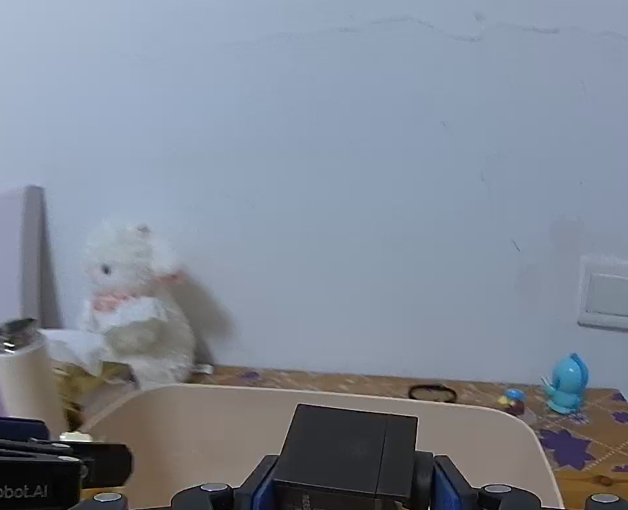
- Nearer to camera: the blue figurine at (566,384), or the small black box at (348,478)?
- the small black box
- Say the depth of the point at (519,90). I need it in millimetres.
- around 529 millimetres
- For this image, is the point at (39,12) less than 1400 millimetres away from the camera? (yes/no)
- yes
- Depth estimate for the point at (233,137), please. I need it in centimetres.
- around 62.2 centimetres
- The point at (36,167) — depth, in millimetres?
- around 703 millimetres
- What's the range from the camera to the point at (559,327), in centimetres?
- around 56.9 centimetres
